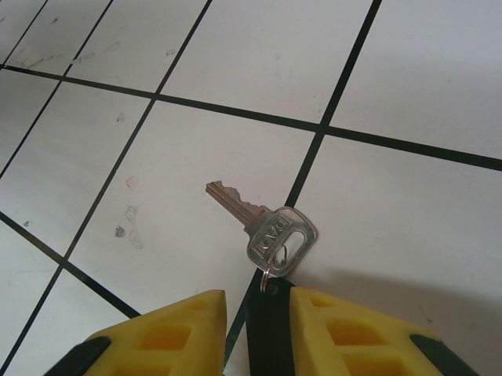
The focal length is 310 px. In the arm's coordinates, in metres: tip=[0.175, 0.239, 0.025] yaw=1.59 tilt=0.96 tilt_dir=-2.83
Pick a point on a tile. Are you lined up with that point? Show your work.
Tile: pixel (265, 56)
Spot straight below the gripper: (274, 308)
Gap right in the image ≈ 0.001 m
Gap up in the image ≈ 0.116 m
Image right, in the arm's axes = (cos(yaw), sin(yaw)) = (cos(1.59), sin(1.59)) = (-0.019, 1.000)
Image up, in the arm's axes = (-sin(yaw), cos(yaw)) = (-1.000, -0.019)
Move = gap right × image right + gap up × image up = 0.001 × (-0.019, 1.000) + 0.116 × (-1.000, -0.019) = (-0.116, -0.001) m
Target = tip + move = (0.175, 0.239) + (-0.116, -0.001) = (0.059, 0.238) m
Distance to move = √((-0.116)² + (-0.001)²) = 0.116 m
Lined up (within 0.02 m)? 0.116 ≥ 0.02, so no
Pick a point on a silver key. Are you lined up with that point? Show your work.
Silver key: pixel (269, 229)
Spot straight below the gripper: (274, 308)
Gap right in the image ≈ 0.000 m
Gap up in the image ≈ 0.028 m
Image right, in the arm's axes = (cos(yaw), sin(yaw)) = (cos(1.59), sin(1.59)) = (-0.019, 1.000)
Image up, in the arm's axes = (-sin(yaw), cos(yaw)) = (-1.000, -0.019)
Move = gap right × image right + gap up × image up = 0.000 × (-0.019, 1.000) + 0.028 × (-1.000, -0.019) = (-0.028, -0.001) m
Target = tip + move = (0.175, 0.239) + (-0.028, -0.001) = (0.147, 0.238) m
Distance to move = √((-0.028)² + (-0.001)²) = 0.028 m
Lined up (within 0.02 m)? 0.028 ≥ 0.02, so no
